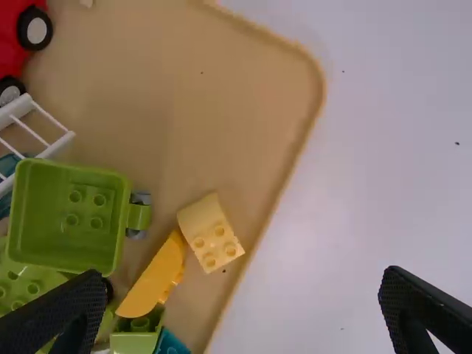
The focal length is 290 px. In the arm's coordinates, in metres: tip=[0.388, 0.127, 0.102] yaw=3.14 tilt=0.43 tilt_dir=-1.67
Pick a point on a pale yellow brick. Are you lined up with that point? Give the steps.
Pale yellow brick: at (210, 232)
Going straight down, the gripper lands at: (236, 219)
Offset right in the image ≈ -0.019 m
Offset up in the image ≈ -0.006 m
Image right, in the arm's axes = (cos(yaw), sin(yaw)) = (cos(3.14), sin(3.14)) = (-1.000, 0.002)
Image up, in the arm's axes = (-sin(yaw), cos(yaw)) = (-0.002, -1.000)
Move = offset right × image right + offset up × image up = -0.019 × (-1.000, 0.002) + (-0.006) × (-0.002, -1.000) = (0.019, 0.006) m
New position = tip + move = (0.388, 0.127) + (0.019, 0.006) = (0.407, 0.133) m
Length of the move = √(0.019² + 0.006²) = 0.01992 m
Lined up (within 0.02 m)? 0.01992 < 0.02, so yes
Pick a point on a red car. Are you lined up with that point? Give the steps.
Red car: at (15, 37)
Going straight down, the gripper lands at: (236, 219)
Offset right in the image ≈ -0.141 m
Offset up in the image ≈ 0.124 m
Image right, in the arm's axes = (cos(yaw), sin(yaw)) = (cos(3.14), sin(3.14)) = (-1.000, 0.002)
Image up, in the arm's axes = (-sin(yaw), cos(yaw)) = (-0.002, -1.000)
Move = offset right × image right + offset up × image up = -0.141 × (-1.000, 0.002) + 0.124 × (-0.002, -1.000) = (0.141, -0.124) m
New position = tip + move = (0.388, 0.127) + (0.141, -0.124) = (0.529, 0.003) m
Length of the move = √(0.141² + (-0.124)²) = 0.188 m
Lined up (within 0.02 m)? 0.188 ≥ 0.02, so no
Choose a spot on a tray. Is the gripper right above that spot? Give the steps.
Tray: at (178, 96)
Going straight down, the gripper lands at: (236, 219)
Offset right in the image ≈ -0.043 m
Offset up in the image ≈ 0.093 m
Image right, in the arm's axes = (cos(yaw), sin(yaw)) = (cos(3.14), sin(3.14)) = (-1.000, 0.002)
Image up, in the arm's axes = (-sin(yaw), cos(yaw)) = (-0.002, -1.000)
Move = offset right × image right + offset up × image up = -0.043 × (-1.000, 0.002) + 0.093 × (-0.002, -1.000) = (0.043, -0.093) m
New position = tip + move = (0.388, 0.127) + (0.043, -0.093) = (0.431, 0.034) m
Length of the move = √(0.043² + (-0.093)²) = 0.102 m
Lined up (within 0.02 m)? 0.102 ≥ 0.02, so no
